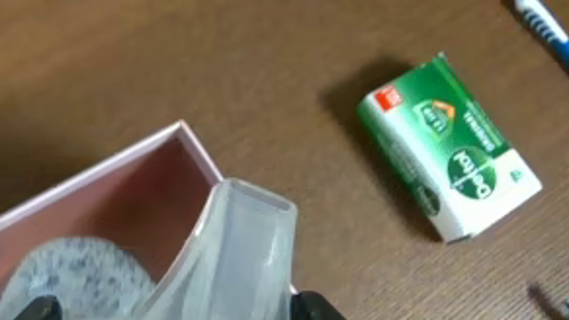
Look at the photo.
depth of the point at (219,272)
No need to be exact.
94 mm
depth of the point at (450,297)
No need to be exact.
349 mm
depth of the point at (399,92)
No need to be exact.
347 mm
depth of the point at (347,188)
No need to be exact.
352 mm
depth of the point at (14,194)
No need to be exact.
301 mm
